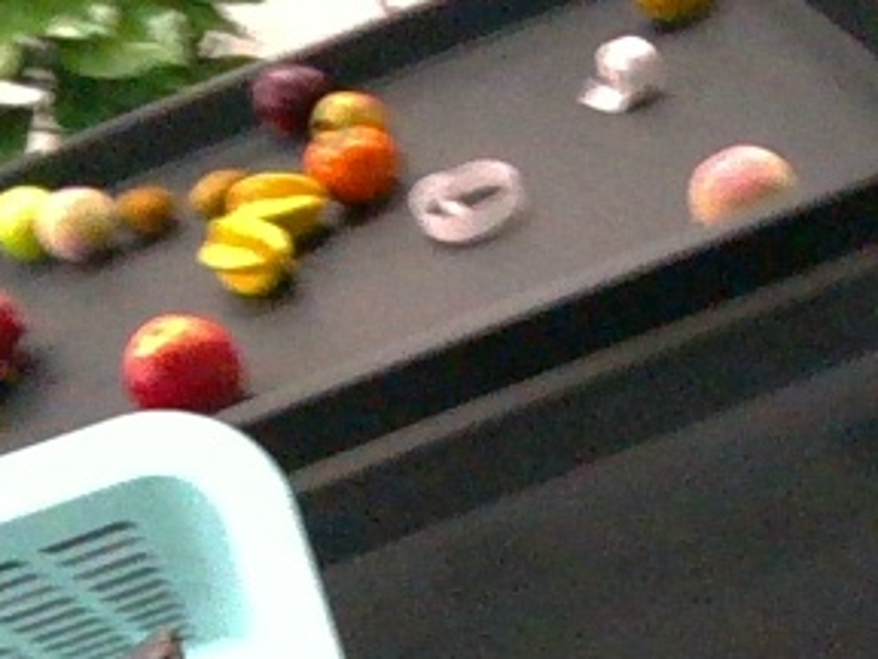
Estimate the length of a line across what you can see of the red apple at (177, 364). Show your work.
Physical span ≈ 9.1 cm
Edge pixels: (123, 364), (239, 364)
Span in the image = 239 - 123 = 116 px
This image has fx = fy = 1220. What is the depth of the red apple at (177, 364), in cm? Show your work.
Depth = focal length * physical span / span in the image = 1220 * 9.1 / 116 = 95.7 cm
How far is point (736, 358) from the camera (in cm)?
79.7
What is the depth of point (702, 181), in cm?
97.3
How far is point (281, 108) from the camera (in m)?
1.355
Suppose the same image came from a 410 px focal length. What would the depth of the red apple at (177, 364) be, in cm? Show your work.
Depth = focal length * physical span / span in the image = 410 * 9.1 / 116 = 32.2 cm
